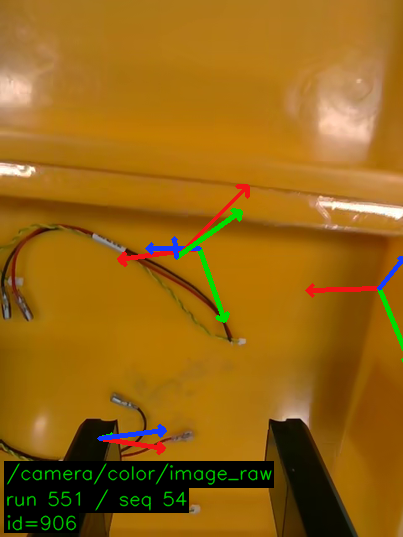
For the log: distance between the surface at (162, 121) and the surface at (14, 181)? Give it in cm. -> 10.0 centimetres
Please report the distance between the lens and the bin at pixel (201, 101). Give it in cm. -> 20.7 centimetres
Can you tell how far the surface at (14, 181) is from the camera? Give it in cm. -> 15.0 centimetres
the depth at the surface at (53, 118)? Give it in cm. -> 20.3 centimetres
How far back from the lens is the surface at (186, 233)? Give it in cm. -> 22.5 centimetres
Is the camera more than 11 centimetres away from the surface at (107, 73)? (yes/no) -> Yes
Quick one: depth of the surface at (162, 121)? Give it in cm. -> 20.8 centimetres
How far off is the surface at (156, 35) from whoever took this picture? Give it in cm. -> 19.7 centimetres
